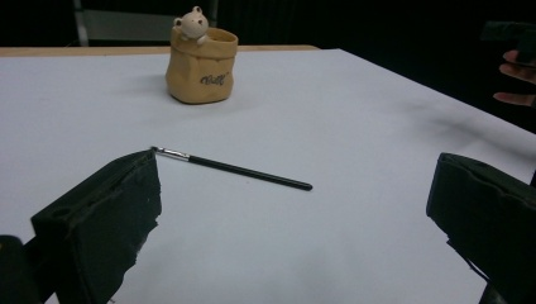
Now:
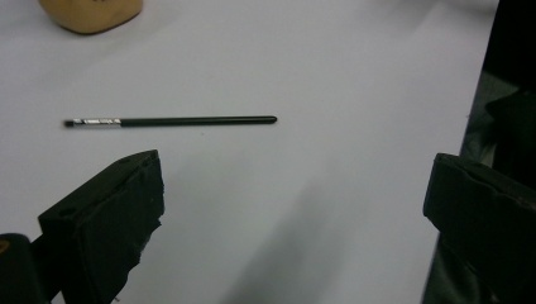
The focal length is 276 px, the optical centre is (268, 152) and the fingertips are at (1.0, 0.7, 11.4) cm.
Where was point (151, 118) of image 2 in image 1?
[212, 162]
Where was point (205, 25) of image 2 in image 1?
[272, 115]
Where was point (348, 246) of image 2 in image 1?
out of view
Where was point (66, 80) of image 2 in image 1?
[162, 125]
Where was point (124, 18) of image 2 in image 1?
[215, 99]
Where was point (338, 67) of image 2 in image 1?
[376, 165]
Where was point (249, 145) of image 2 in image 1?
[283, 200]
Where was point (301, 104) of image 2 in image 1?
[336, 183]
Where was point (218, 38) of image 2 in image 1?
[279, 125]
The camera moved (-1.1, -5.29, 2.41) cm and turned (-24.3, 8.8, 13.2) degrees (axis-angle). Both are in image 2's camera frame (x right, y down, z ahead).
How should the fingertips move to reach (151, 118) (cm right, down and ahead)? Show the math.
Same point in image 1: (212, 162)
Lens distortion: small
Without the rotation = (212, 162) rotated by (24.3, -8.8, -13.2) degrees = (150, 58)
Disparity in y = 58 − 118 = -60 px
Pixels from centre = 58 − 152 = -94 px
Depth = (focal length × move down − pixels from centre × move ahead) ÷ disparity = (276 × (-5.29) − (-94) × 2.41) ÷ (-60) = (-1460.04 − (-226.54)) ÷ (-60) = -1233.5 ÷ (-60) = 20.6 cm
Right of the camera = (x − centre x) × depth ÷ focal length = (151 − 268) × 20.6 ÷ 276 = -8.7 cm
Down from the camera = (y − centre y) × depth ÷ focal length = (118 − 152) × 20.6 ÷ 276 = -2.5 cm
From the fingertips = (right, down, depth) − fingertips = (-8.7, -2.5, 20.6) − (1.0, 0.7, 11.4) = (-9.7, -3.2, 9.2) cm
Between the fingers? no
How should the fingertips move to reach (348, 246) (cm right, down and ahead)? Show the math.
Same point in image 1: out of view, so can't triangulate
Estimated depth ≈ 17.5 cm
Right of the camera = (x − centre x) × depth ÷ focal length = (348 − 268) × 17.5 ÷ 276 = 5.1 cm
Down from the camera = (y − centre y) × depth ÷ focal length = (246 − 152) × 17.5 ÷ 276 = 6.0 cm
From the fingertips = (right, down, depth) − fingertips = (5.1, 6.0, 17.5) − (1.0, 0.7, 11.4) = (4.1, 5.3, 6.1) cm
Between the fingers? no
